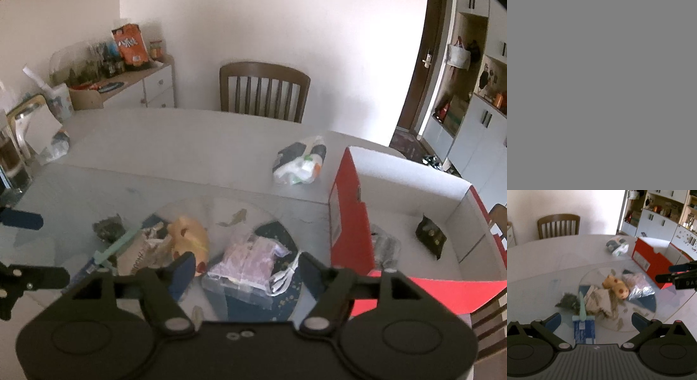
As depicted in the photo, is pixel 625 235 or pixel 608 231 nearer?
pixel 608 231

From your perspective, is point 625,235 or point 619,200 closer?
point 619,200

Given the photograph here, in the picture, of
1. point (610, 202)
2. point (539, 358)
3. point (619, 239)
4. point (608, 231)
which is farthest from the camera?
point (608, 231)

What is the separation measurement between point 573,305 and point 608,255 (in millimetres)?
307

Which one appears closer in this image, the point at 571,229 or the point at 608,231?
the point at 571,229

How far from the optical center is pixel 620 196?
3.304 feet

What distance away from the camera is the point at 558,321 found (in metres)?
0.116

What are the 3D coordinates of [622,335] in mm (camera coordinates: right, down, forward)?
(49, 118, 232)

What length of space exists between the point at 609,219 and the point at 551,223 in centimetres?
70.8

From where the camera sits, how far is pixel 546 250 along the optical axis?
0.429 metres

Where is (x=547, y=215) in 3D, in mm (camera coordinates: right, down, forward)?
(-553, -729, 868)

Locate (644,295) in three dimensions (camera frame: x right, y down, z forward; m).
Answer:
(0.130, 0.032, 0.316)

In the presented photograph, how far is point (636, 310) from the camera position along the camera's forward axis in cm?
28.8

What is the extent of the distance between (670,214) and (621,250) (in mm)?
2411

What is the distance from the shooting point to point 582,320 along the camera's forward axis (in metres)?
0.226

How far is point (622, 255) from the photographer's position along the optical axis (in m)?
0.487

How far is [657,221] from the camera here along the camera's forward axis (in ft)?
6.033

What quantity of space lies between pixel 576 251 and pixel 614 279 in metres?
0.249

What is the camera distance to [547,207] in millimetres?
801

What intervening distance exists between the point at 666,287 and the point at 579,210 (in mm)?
1143

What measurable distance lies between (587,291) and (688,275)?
0.246 metres

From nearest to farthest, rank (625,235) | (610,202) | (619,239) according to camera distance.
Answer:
1. (619,239)
2. (610,202)
3. (625,235)

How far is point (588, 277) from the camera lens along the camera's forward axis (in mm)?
347
